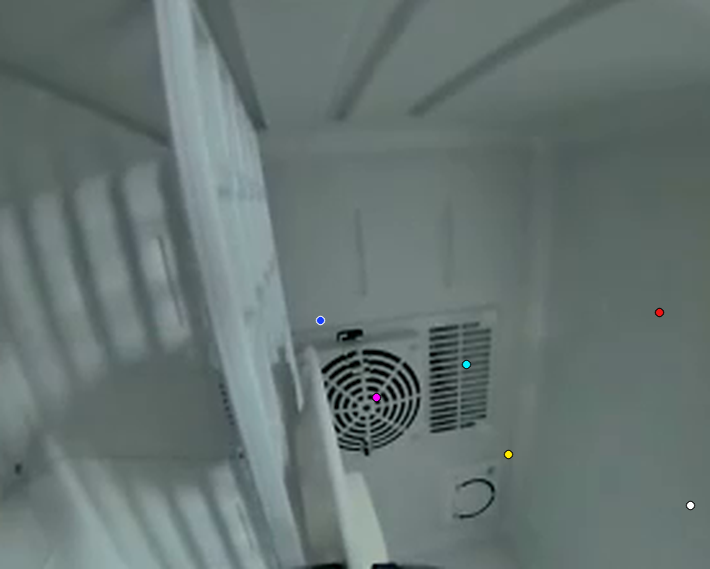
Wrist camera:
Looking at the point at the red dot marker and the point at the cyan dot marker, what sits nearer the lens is the point at the red dot marker.
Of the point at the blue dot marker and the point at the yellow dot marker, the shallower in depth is the point at the blue dot marker.
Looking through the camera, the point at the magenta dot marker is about 267 mm away.
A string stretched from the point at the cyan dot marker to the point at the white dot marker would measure 171 mm.
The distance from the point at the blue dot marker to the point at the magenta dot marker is 70 mm.
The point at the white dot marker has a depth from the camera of 148 mm.
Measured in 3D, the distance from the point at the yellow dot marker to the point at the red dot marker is 178 mm.
